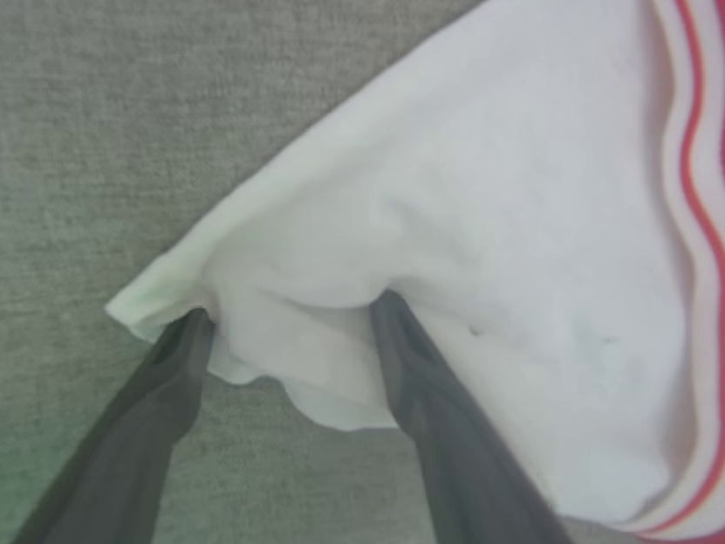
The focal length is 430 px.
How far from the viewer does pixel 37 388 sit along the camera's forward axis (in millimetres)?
77

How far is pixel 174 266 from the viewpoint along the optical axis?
0.264 ft

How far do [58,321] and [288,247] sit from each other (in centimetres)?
4.8

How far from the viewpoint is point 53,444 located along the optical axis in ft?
0.264

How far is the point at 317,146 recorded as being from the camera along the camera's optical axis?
84 mm

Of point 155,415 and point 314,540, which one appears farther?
point 314,540

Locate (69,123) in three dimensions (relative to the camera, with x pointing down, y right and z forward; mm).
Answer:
(-27, -52, 70)

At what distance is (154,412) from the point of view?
0.221 ft

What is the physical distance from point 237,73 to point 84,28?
0.090 ft

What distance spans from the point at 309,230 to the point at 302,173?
1.2 centimetres

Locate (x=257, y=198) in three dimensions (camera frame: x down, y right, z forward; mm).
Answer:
(-15, -21, 83)

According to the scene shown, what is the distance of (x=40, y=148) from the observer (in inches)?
2.72

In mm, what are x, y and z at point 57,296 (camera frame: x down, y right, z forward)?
(5, -58, 75)

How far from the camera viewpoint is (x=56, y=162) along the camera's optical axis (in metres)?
0.070

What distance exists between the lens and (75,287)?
2.98 inches

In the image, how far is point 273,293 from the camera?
0.092 meters

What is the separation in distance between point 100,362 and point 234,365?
0.089 ft

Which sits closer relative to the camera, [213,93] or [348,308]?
[213,93]

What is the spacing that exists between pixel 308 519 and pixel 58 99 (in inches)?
4.29

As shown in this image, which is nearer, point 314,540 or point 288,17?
point 288,17
